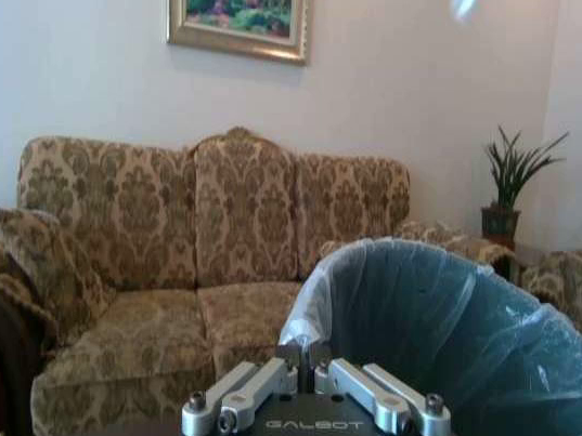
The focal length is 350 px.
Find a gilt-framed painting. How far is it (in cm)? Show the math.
Pixel: (250, 14)
Edge pixels: (166, 18), (308, 18)
Size in the image = 308 − 166 = 142 px
Real size ≈ 81.4 cm
Distance from the camera = focal length × real size / size in the image = 350 × 81.4 / 142 = 200.6 cm
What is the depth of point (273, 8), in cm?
204.3
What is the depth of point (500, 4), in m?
2.654
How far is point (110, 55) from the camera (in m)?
1.799
